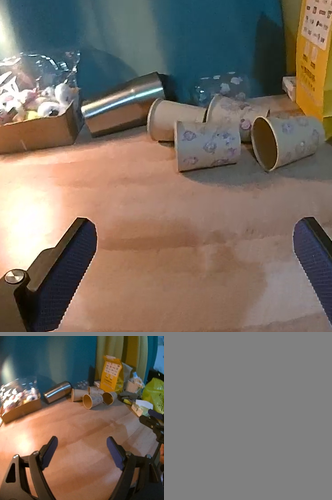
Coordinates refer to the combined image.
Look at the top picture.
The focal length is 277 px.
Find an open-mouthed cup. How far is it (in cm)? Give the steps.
Position in the image: (287, 139)
Edges: (277, 113), (296, 160)
Span in the image = sqrt((296 - 277)^2 + (160 - 113)^2) = 51 px
Actual span: about 6.2 cm
Distance = focal length * actual span / span in the image = 277 * 6.2 / 51 = 33.7 cm
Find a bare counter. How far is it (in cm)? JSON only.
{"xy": [199, 298], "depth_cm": 21.2}
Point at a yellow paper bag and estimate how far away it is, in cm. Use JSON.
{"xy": [331, 60], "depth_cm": 33.2}
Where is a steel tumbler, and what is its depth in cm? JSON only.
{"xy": [123, 107], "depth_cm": 46.2}
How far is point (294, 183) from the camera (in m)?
0.32
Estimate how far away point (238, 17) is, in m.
0.49
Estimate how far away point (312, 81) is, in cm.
37.8
